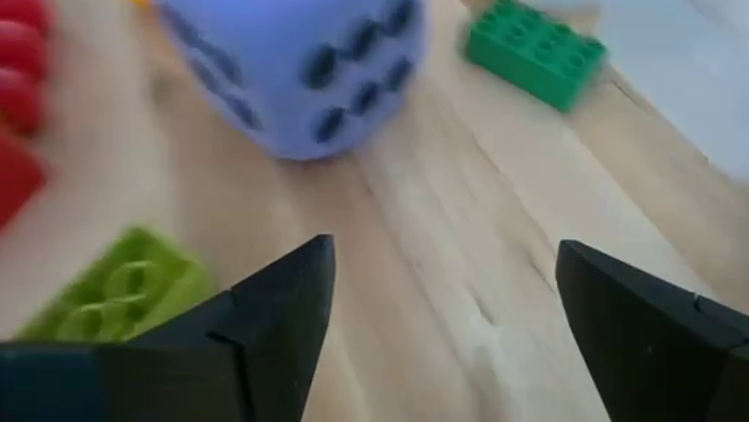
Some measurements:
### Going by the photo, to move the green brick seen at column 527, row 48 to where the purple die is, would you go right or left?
left

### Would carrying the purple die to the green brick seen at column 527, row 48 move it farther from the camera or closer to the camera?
farther

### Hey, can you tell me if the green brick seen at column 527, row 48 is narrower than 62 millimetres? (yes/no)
yes

